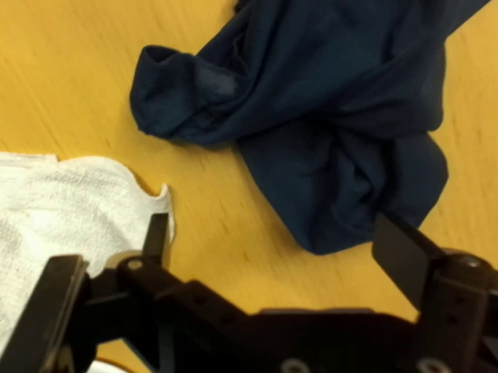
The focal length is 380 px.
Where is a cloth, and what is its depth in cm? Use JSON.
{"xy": [310, 84], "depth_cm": 24.7}
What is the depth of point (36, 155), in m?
0.335
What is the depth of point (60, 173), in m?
0.326
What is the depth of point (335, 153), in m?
0.290
